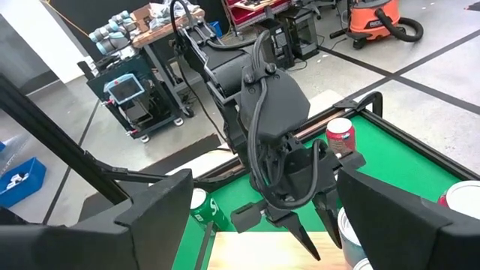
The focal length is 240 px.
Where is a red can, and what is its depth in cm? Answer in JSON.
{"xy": [340, 130], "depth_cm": 55.6}
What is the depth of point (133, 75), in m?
2.349
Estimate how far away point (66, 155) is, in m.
0.524
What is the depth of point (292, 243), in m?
0.386
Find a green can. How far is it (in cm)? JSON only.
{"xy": [205, 212], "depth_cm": 54.8}
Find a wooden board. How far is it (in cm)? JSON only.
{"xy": [247, 250], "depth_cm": 40.2}
